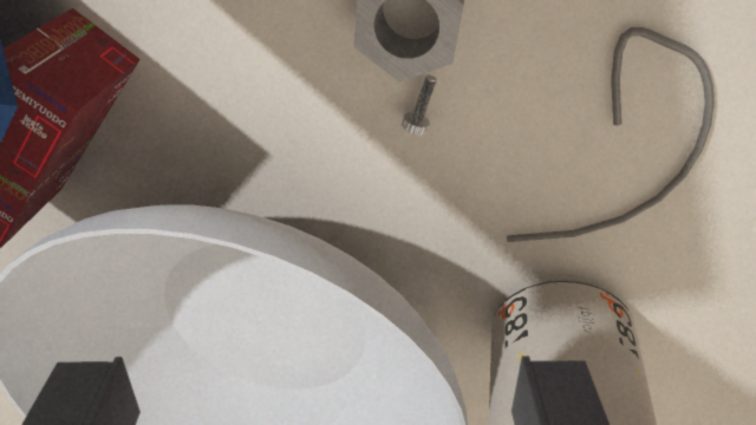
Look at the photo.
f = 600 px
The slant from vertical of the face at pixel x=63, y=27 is 0 deg.
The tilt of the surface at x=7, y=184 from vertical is 90 deg.
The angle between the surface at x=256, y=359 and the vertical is 90 deg.
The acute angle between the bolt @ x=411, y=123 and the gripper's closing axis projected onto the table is 75 deg.
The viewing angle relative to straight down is 38 deg.
